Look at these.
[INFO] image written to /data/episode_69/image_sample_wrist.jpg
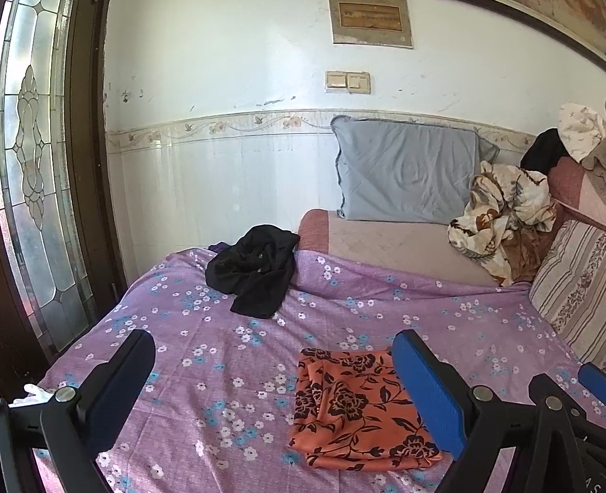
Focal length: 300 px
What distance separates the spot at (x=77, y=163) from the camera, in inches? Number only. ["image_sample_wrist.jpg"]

34.0

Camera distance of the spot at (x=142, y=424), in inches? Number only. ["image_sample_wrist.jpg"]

15.2

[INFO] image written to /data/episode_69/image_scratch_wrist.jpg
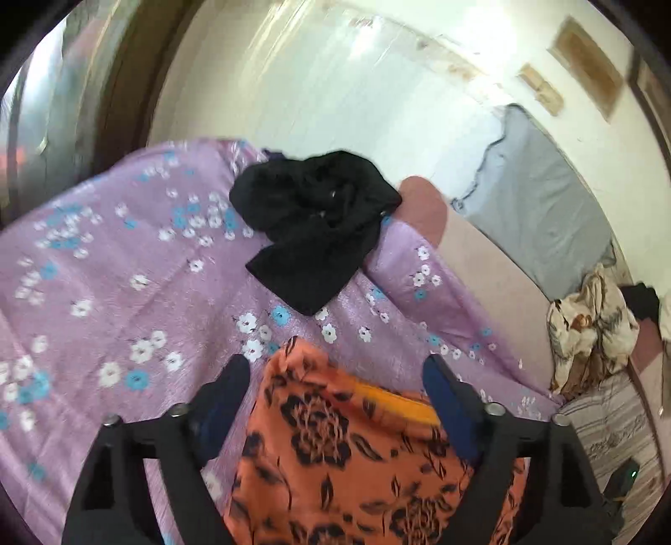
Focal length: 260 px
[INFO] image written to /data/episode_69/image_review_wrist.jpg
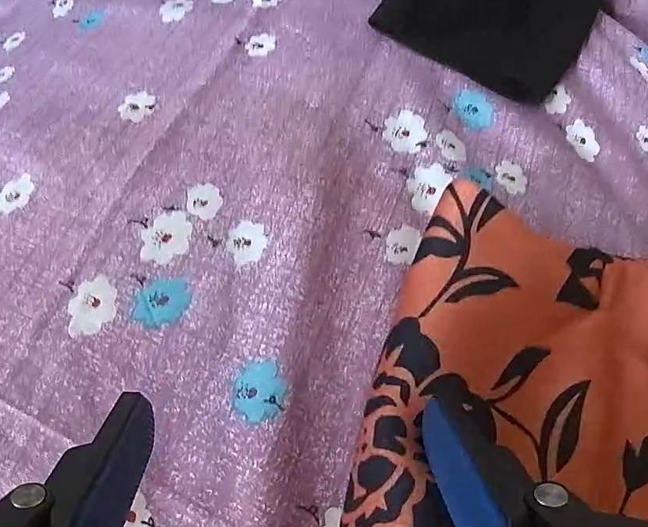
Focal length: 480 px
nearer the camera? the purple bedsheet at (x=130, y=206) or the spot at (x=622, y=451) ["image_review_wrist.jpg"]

spot at (x=622, y=451)

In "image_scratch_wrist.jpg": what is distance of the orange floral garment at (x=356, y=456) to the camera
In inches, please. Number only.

8.1

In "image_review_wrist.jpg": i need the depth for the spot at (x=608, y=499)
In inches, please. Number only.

5.3

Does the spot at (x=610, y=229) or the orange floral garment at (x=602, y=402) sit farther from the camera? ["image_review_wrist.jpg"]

spot at (x=610, y=229)

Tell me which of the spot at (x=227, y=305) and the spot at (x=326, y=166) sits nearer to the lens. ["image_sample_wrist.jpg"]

spot at (x=227, y=305)

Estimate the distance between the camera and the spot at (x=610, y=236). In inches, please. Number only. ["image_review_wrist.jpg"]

8.5

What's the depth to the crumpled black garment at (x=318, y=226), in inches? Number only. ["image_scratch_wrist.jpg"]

14.9

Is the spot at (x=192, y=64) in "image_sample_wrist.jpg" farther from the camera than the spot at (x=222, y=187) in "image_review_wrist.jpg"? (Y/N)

Y

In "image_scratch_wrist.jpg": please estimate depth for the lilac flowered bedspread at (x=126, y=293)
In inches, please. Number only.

8.1

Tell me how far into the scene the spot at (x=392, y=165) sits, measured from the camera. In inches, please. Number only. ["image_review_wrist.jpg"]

8.8

